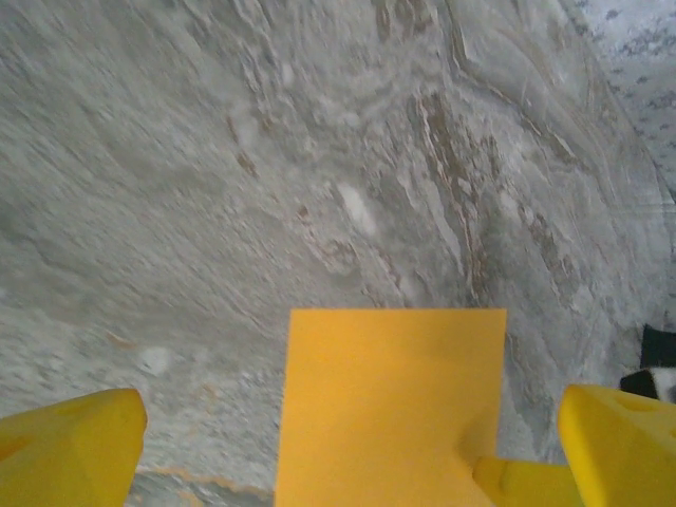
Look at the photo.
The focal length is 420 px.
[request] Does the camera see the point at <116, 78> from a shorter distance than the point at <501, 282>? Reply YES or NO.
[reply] YES.
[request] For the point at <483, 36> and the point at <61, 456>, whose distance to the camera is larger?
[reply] The point at <483, 36>, I'd say.
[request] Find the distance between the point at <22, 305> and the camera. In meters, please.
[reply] Estimated at 0.122 m.
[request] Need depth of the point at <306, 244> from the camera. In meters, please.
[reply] The depth is 0.190 m.
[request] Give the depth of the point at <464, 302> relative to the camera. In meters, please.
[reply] Estimated at 0.275 m.
